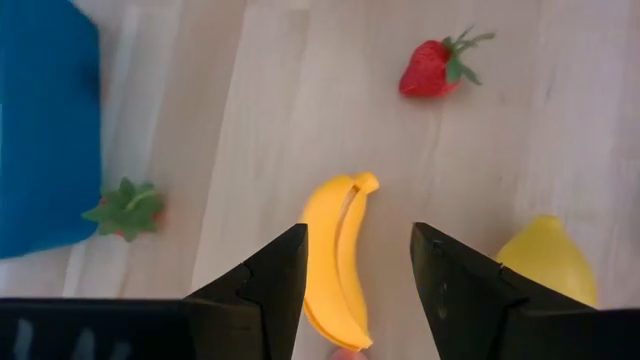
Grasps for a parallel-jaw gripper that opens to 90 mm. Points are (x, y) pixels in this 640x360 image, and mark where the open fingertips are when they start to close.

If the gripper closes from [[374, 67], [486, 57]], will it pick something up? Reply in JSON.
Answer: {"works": true}

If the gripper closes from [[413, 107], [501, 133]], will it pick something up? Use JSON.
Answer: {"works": false, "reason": "slips"}

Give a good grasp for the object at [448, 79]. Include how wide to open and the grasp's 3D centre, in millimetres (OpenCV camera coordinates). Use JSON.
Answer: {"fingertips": [[390, 61], [473, 90]], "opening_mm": 52, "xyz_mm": [65, -65, 193]}

